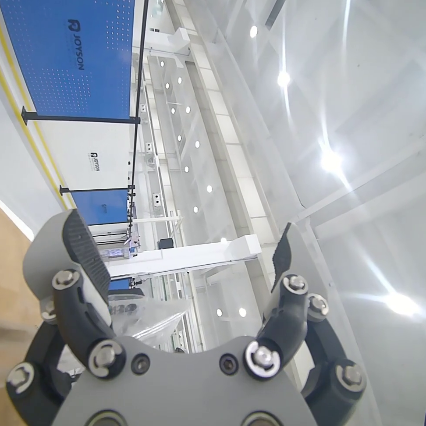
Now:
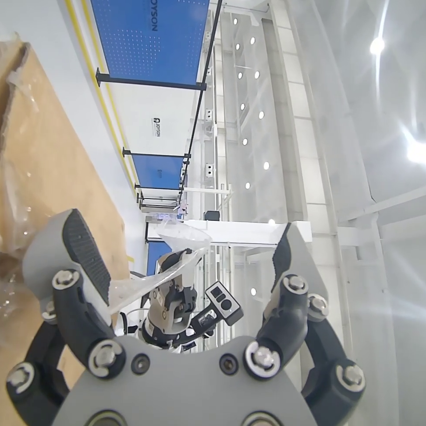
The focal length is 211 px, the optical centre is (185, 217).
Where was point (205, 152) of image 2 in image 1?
[150, 183]
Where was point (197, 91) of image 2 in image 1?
[132, 125]
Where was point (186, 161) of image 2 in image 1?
[131, 193]
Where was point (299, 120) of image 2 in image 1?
[230, 146]
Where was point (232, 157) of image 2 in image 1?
[176, 184]
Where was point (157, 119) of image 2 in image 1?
[94, 154]
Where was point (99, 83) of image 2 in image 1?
[26, 121]
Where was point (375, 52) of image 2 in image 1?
[282, 85]
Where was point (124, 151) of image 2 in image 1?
[61, 189]
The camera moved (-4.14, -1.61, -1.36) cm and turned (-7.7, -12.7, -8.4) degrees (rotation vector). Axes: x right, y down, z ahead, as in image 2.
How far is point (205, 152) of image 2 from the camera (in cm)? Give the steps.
In image 1: (150, 183)
Lens distortion: small
Without the rotation = (150, 183) rotated by (7.7, 12.7, 8.4) degrees = (204, 152)
Parallax in x = 204 - 205 = -1 px, too small to triangulate
Depth by eye ~ 701.4 cm
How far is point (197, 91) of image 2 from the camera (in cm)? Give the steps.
In image 1: (132, 125)
Lens distortion: small
Without the rotation = (132, 125) rotated by (7.7, 12.7, 8.4) degrees = (194, 88)
Parallax in x = 194 - 197 = -3 px, too small to triangulate
Depth by eye ~ 230.6 cm
